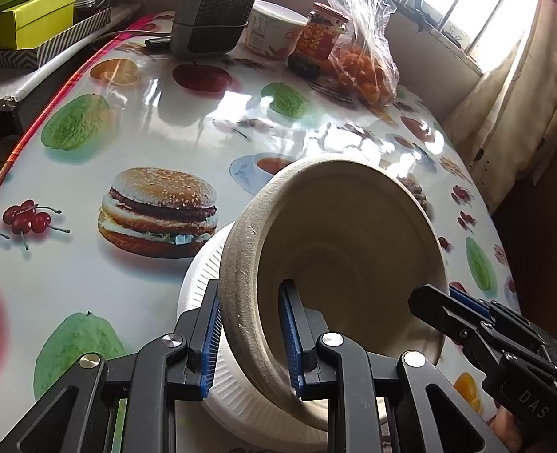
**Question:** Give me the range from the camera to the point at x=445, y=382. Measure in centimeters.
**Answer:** 5.8

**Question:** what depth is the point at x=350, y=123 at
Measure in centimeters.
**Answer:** 38.5

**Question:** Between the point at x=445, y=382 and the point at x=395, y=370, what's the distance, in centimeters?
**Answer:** 1.8

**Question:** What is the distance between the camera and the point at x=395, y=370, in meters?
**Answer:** 0.071

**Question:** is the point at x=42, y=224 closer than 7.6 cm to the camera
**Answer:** no

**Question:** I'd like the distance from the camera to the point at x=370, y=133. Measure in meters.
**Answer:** 0.392

